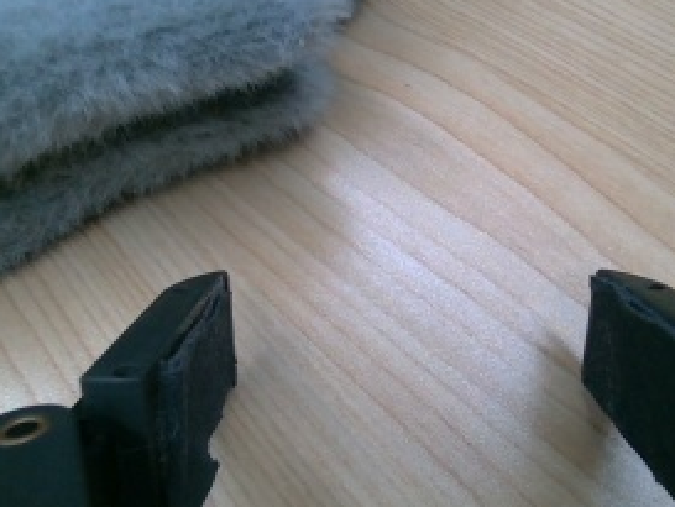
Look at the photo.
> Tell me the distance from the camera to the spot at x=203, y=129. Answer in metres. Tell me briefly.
About 0.125 m from the camera.
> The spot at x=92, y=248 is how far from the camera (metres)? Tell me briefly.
The depth is 0.121 m.
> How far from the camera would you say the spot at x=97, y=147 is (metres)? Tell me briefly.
I'd say 0.119 m.
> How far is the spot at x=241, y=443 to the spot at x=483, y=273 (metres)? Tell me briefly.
Just about 0.060 m.
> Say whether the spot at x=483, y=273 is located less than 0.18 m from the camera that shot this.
Yes.
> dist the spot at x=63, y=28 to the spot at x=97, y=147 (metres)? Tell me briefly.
I get 0.024 m.
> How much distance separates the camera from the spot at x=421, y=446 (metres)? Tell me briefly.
Maybe 0.098 m.
